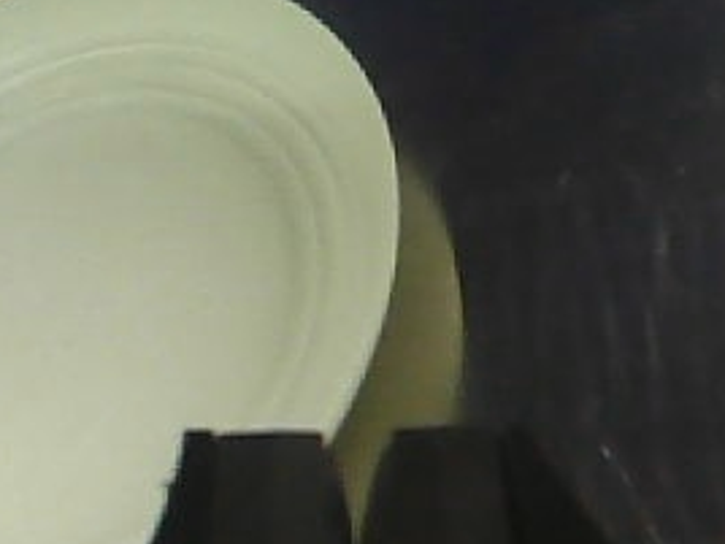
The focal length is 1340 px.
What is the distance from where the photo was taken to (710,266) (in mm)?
329

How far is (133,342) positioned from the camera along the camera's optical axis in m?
0.363

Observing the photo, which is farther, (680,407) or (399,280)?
(399,280)

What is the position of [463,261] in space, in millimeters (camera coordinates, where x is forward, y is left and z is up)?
(350, -27, 3)

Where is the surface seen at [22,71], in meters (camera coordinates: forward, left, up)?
(0.422, 0.108, 0.064)

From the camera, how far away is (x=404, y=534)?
0.333 ft

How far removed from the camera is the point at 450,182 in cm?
36.5

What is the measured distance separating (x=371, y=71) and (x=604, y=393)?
127 mm

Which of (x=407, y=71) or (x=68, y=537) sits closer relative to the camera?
(x=68, y=537)

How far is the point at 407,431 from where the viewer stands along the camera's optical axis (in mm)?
112

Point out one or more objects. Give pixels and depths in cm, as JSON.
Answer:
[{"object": "steel table", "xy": [712, 98], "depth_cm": 35.4}]

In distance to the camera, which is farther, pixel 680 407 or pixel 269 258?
pixel 269 258

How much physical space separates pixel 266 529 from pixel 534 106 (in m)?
0.280

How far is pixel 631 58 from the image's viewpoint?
370mm

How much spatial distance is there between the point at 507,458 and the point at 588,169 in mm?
253

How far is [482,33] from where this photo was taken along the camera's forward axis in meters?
0.390

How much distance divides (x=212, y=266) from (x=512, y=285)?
0.084m

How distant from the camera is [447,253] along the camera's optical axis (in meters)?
0.353
